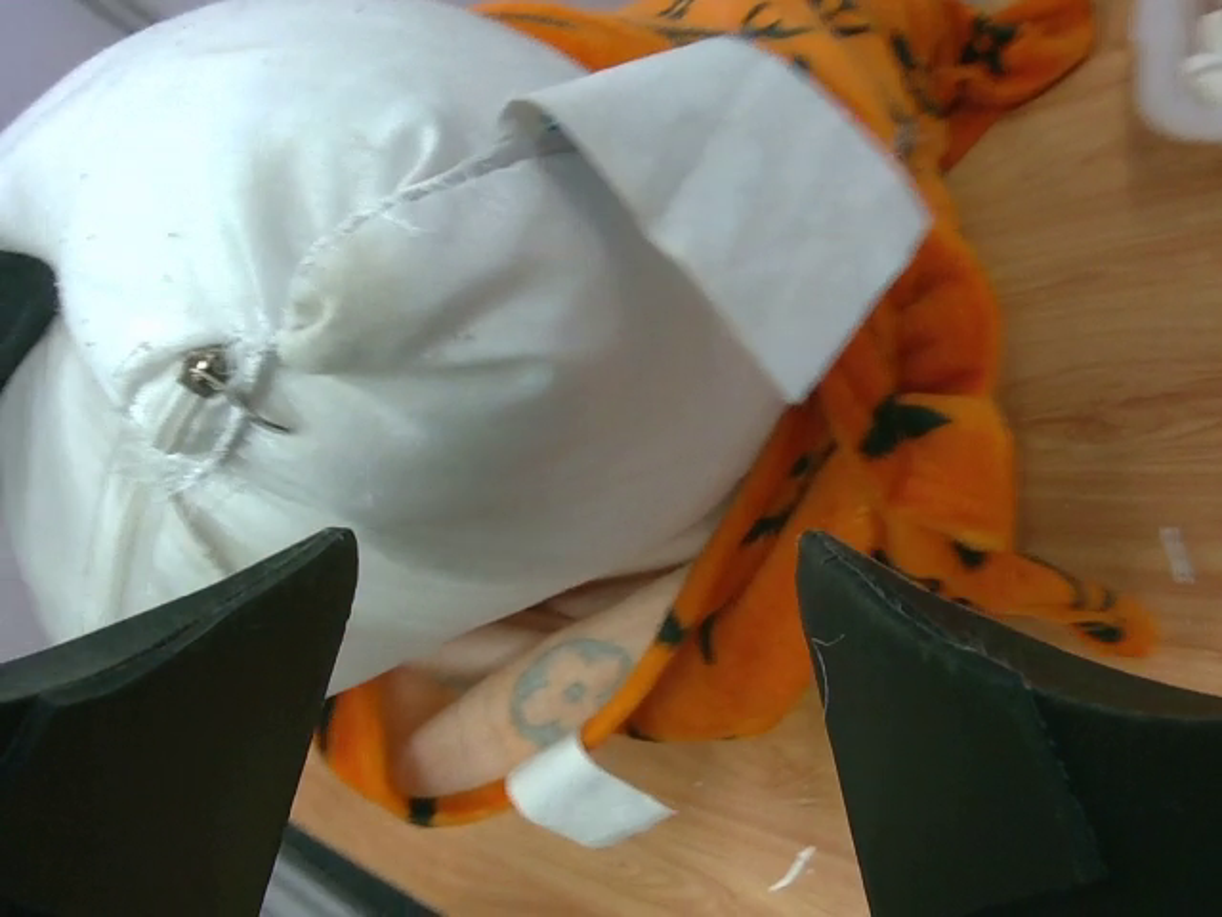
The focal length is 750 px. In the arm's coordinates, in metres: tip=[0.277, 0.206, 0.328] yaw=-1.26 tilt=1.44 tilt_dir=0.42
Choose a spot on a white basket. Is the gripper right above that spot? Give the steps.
White basket: at (1173, 104)
Spot straight below the gripper: (1003, 749)
Offset right in the picture ≈ 0.157 m
Offset up in the picture ≈ 0.230 m
Picture right, in the arm's axes = (cos(yaw), sin(yaw)) = (cos(-1.26), sin(-1.26)) = (0.306, -0.952)
Picture up, in the arm's axes = (-sin(yaw), cos(yaw)) = (0.952, 0.306)
Move = offset right × picture right + offset up × picture up = 0.157 × (0.306, -0.952) + 0.230 × (0.952, 0.306) = (0.267, -0.079) m
New position = tip + move = (0.277, 0.206) + (0.267, -0.079) = (0.544, 0.127) m
Distance to move = √(0.267² + (-0.079)²) = 0.278 m
Lined up (within 0.02 m)? 0.278 ≥ 0.02, so no
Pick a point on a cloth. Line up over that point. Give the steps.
Cloth: at (892, 463)
Spot straight below the gripper: (1003, 749)
Offset right in the picture ≈ 0.039 m, ignoring height (the point only appears left of the landing spot because of the viewpoint)
Offset up in the picture ≈ 0.048 m
Picture right, in the arm's axes = (cos(yaw), sin(yaw)) = (cos(-1.26), sin(-1.26)) = (0.306, -0.952)
Picture up, in the arm's axes = (-sin(yaw), cos(yaw)) = (0.952, 0.306)
Move = offset right × picture right + offset up × picture up = 0.039 × (0.306, -0.952) + 0.048 × (0.952, 0.306) = (0.058, -0.022) m
New position = tip + move = (0.277, 0.206) + (0.058, -0.022) = (0.335, 0.184) m
Distance to move = √(0.058² + (-0.022)²) = 0.062 m
Lined up before the move (within 0.02 m)? 0.062 ≥ 0.02, so no
